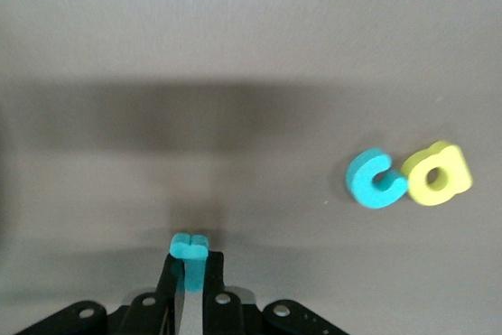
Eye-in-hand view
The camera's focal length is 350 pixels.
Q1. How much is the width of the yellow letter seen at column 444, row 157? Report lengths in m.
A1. 0.025 m

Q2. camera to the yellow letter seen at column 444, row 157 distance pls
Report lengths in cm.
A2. 14.6 cm

